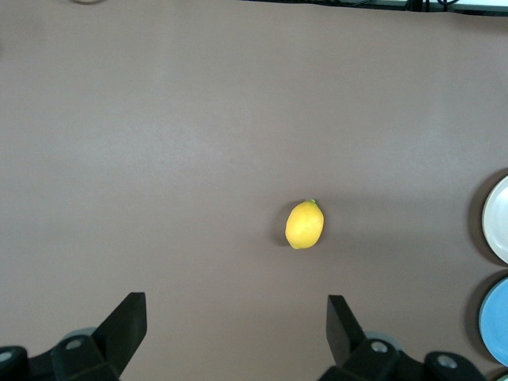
Input: how far between the lemon @ (304, 225) and the plate @ (494, 221)
Answer in cm.
Output: approx 37.2 cm
Input: i need the depth for the plate @ (494, 221)
Answer in cm.
Output: It's roughly 57.8 cm from the lens.
Input: What's the actual width across the lemon in cm?
Output: That'd be about 7.4 cm.
